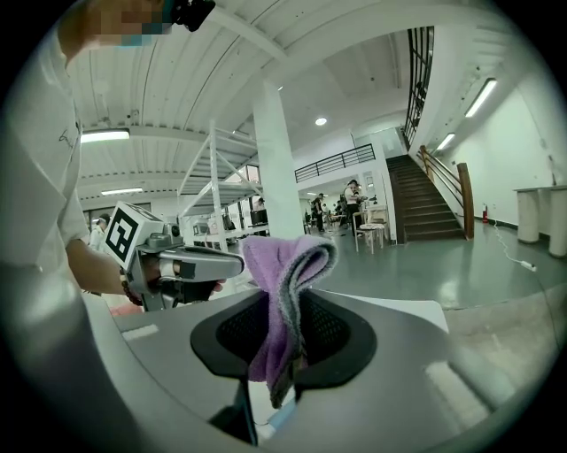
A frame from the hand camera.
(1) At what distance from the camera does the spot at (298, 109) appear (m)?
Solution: ~3.87 m.
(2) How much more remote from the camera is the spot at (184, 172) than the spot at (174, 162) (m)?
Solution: ~0.65 m.
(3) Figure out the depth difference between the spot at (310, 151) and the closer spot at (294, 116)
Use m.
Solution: ~1.87 m.
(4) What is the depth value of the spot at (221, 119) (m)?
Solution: ~1.67 m.
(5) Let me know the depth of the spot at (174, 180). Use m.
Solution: ~3.02 m.
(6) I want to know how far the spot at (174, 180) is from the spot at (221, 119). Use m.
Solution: ~2.51 m.
